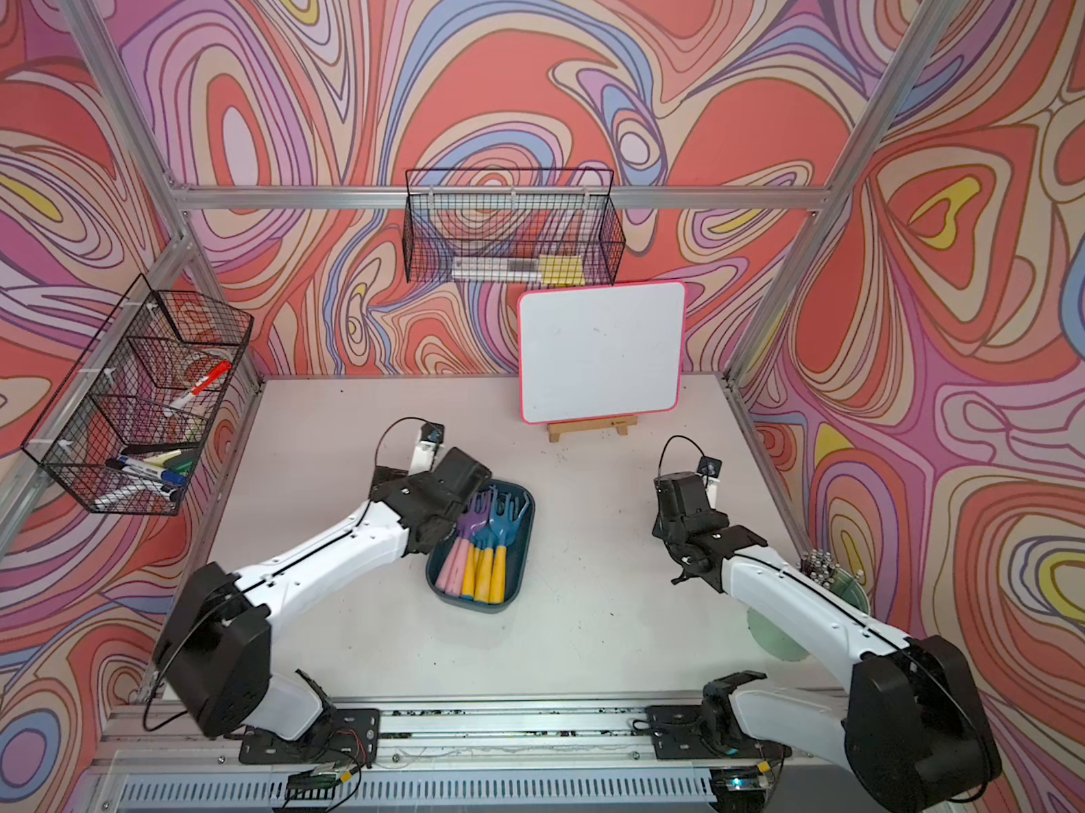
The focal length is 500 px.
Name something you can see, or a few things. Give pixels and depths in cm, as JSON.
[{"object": "blue rake yellow handle", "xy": [505, 523], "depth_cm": 90.8}, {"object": "pink framed whiteboard", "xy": [598, 351], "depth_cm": 103.6}, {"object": "wooden easel stand", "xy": [554, 429], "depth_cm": 107.8}]
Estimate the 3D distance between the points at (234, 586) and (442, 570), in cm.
46.2
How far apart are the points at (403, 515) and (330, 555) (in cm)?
9.7
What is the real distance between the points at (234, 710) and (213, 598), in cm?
9.8
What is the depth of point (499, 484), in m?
0.96
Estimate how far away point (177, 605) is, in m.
0.45
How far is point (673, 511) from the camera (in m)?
0.70
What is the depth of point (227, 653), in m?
0.42
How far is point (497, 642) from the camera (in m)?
0.84
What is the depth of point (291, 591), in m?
0.46
